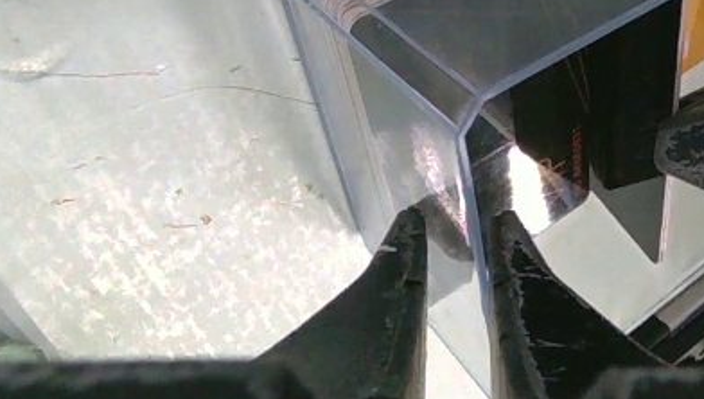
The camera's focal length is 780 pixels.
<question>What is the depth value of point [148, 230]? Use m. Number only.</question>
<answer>0.173</answer>
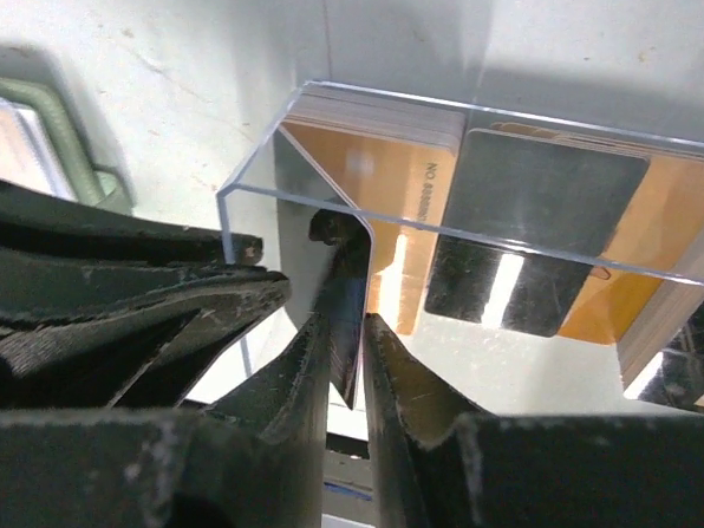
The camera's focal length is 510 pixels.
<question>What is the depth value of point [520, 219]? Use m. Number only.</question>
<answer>0.169</answer>
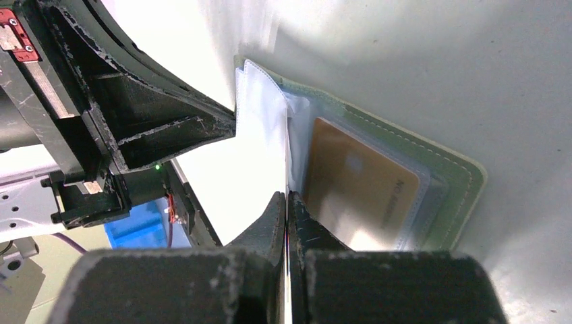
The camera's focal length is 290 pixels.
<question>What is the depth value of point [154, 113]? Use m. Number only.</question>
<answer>0.175</answer>
